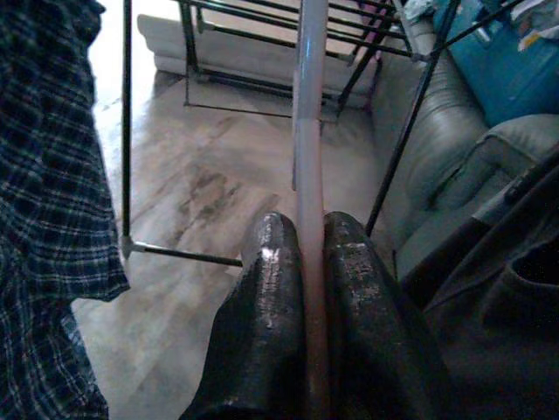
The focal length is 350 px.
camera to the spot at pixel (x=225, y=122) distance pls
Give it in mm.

1142

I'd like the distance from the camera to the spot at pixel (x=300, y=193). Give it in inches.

3.4

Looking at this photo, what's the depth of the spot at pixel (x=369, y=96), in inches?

48.1

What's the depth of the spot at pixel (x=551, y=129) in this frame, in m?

0.496

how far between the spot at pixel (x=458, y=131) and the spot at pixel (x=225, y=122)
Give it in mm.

714

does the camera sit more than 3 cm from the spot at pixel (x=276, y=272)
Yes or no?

yes

